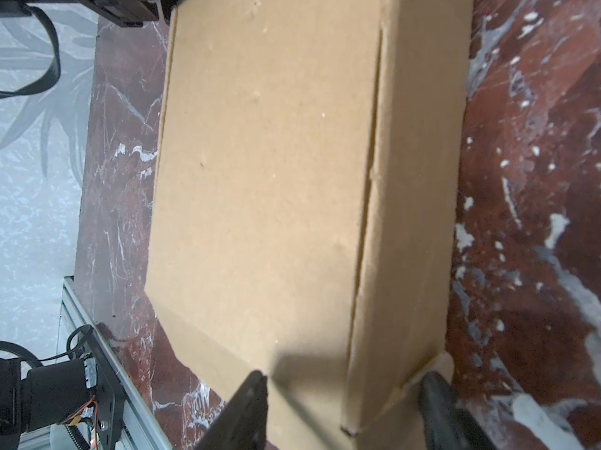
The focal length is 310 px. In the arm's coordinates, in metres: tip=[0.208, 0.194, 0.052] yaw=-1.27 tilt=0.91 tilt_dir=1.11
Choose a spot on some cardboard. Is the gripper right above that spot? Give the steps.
Cardboard: at (297, 284)
Where the gripper would land: (335, 386)
Offset right in the picture ~ -0.008 m
Offset up in the picture ~ 0.028 m
Picture right, in the arm's axes = (cos(yaw), sin(yaw)) = (cos(-1.27), sin(-1.27)) = (0.296, -0.955)
Picture up, in the arm's axes = (-sin(yaw), cos(yaw)) = (0.955, 0.296)
Move = offset right * picture right + offset up * picture up = -0.008 * (0.296, -0.955) + 0.028 * (0.955, 0.296) = (0.024, 0.016) m
New position = tip + move = (0.208, 0.194) + (0.024, 0.016) = (0.232, 0.210) m
Length of the move = sqrt(0.024**2 + 0.016**2) = 0.029 m
Lined up (within 0.02 m)? 0.029 >= 0.02, so no
